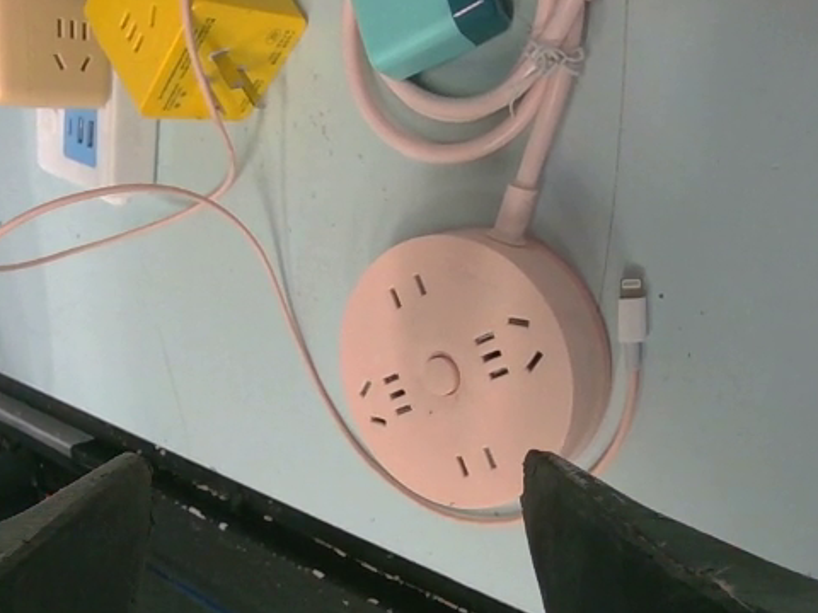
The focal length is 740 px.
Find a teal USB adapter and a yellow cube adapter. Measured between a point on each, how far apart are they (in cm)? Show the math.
Teal USB adapter: pixel (430, 11), depth ≈ 23.2 cm
Yellow cube adapter: pixel (249, 21), depth ≈ 28.7 cm
Gap across the image ≈ 6.8 cm
Depth gap = 28.7 - 23.2 = 5.5 cm
Total distance = √(gap across the image² + depth gap²) = √(6.8² + 5.5²) = 8.7 cm
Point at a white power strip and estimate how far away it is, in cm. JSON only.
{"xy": [123, 140], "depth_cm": 37.4}
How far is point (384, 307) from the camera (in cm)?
27.5
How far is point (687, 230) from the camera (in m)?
0.224
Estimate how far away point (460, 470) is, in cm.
26.7
